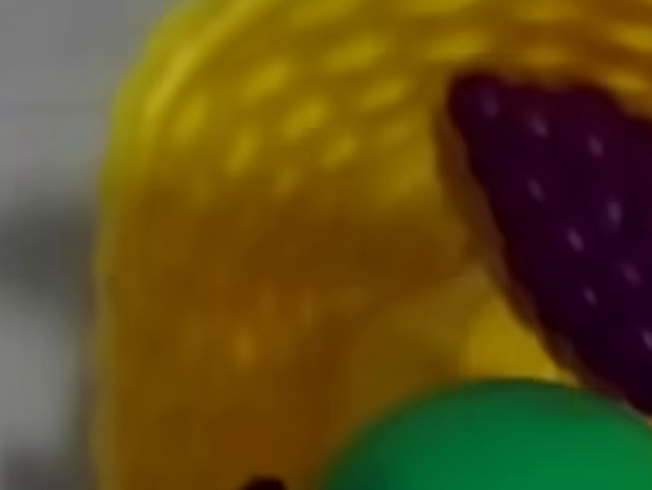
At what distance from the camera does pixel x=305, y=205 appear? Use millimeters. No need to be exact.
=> about 259 millimeters
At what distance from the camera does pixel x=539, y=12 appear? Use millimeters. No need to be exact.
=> about 229 millimeters
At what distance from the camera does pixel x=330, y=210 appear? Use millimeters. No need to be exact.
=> about 267 millimeters
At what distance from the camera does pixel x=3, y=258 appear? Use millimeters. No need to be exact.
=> about 328 millimeters
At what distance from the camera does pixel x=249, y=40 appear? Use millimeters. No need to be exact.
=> about 211 millimeters
